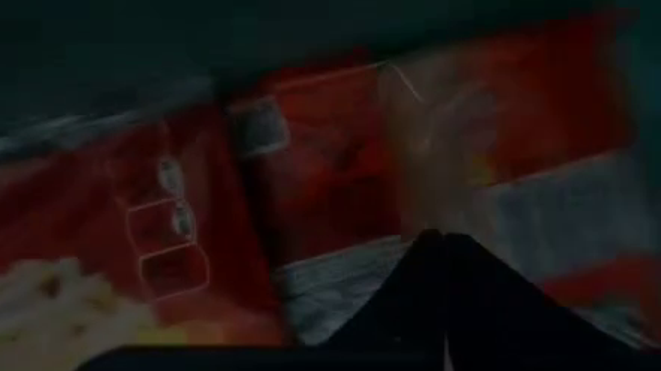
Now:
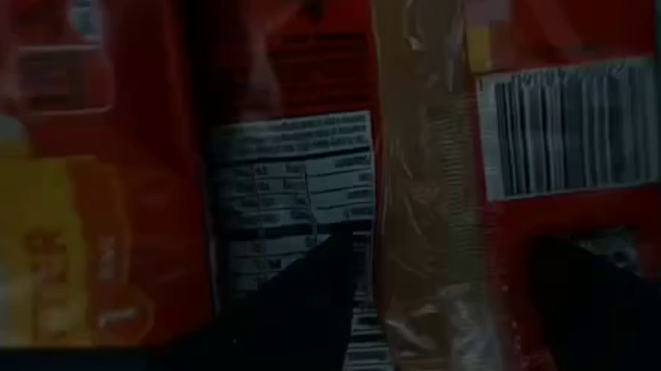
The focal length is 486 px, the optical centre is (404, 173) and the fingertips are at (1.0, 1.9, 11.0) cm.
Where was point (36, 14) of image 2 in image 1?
[151, 229]
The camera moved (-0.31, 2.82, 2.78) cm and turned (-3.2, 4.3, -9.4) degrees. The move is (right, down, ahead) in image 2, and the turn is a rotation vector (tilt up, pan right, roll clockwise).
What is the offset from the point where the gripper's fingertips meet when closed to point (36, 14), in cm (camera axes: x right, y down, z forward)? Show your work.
In image 1: (151, 229)
Lens distortion: small
Corrected for the turn = (151, 229) rotated by (3.2, -4.3, 9.4) degrees = (100, 157)
Shift in y = 157 - 14 = 143 px
Pixels from centre = 157 - 173 = -16 px
Depth = (focal length * move down - pixels from centre * move ahead) / shift = (486 * 2.82 - (-16) * 2.78) / 143 = (1370.52 - (-44.48)) / 143 = 1415 / 143 = 9.9 cm
Right of the camera: about -7.6 cm
Down from the camera: about -3.3 cm
Offset = (right, down, depth) - fingertips = (-7.6, -3.3, 9.9) - (1.0, 1.9, 11.0) = (-8.6, -5.2, -1.1) cm
Between the fingers? no
